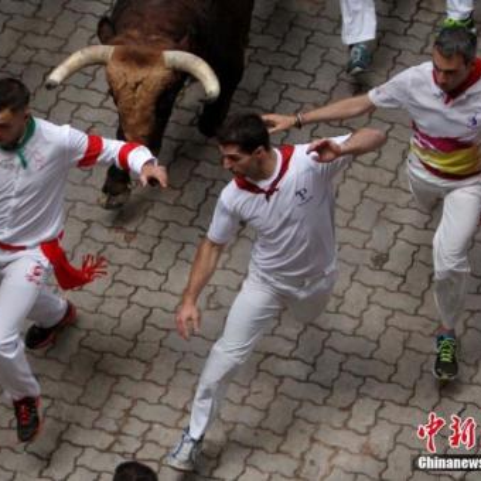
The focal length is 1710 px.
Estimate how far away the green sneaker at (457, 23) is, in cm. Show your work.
Opposite edges: (443, 21), (476, 29)
Actual size across the line of sight ≈ 25.2 cm
Size in the image = √((476 − 443)² + (29 − 21)²) = 34 px
Depth = focal length × actual size ÷ size in the image = 1710 × 25.2 ÷ 34 = 1267.4 cm
